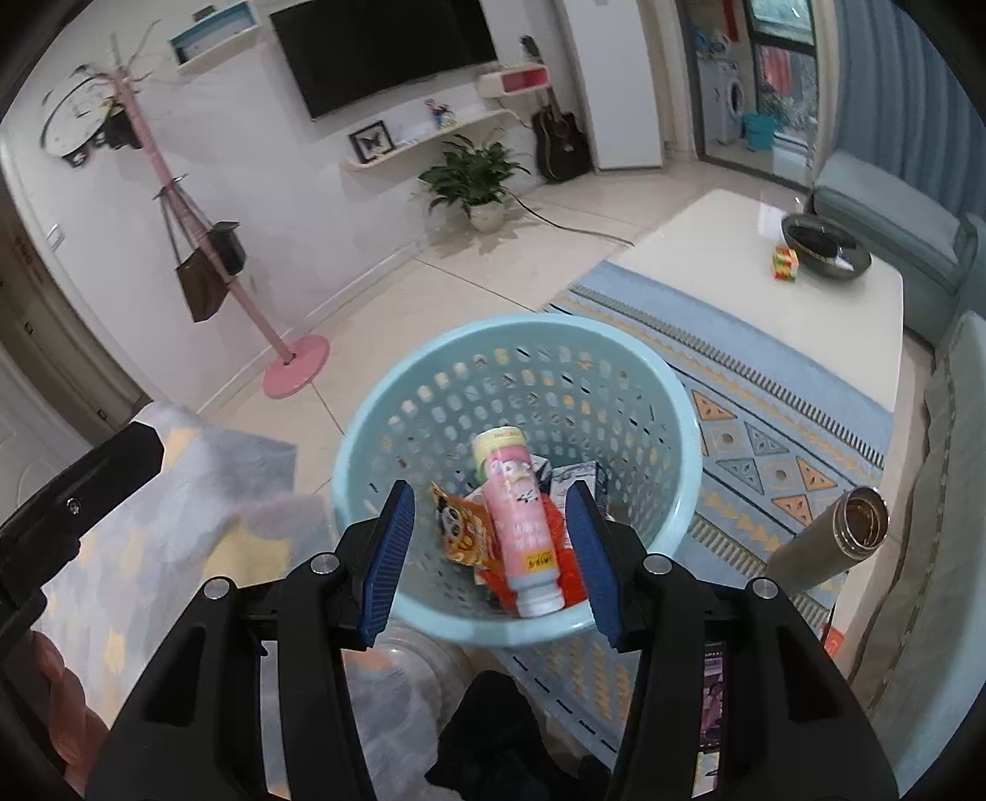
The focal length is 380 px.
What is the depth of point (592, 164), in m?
2.107
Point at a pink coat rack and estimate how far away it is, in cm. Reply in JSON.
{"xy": [299, 360], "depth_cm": 152.5}
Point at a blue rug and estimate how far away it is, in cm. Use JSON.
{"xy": [789, 435], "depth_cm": 43.4}
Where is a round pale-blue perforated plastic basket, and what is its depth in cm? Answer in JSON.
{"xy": [586, 393], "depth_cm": 35.3}
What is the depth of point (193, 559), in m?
0.153
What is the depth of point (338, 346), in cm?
154.1
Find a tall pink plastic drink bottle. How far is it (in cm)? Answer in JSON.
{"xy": [511, 496], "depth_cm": 31.9}
